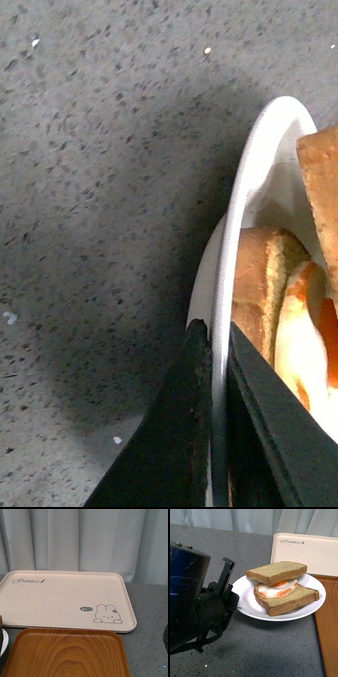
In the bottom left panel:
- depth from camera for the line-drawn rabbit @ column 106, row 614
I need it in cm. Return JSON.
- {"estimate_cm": 48.5}
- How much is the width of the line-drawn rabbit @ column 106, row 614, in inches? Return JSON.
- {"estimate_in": 2.3}
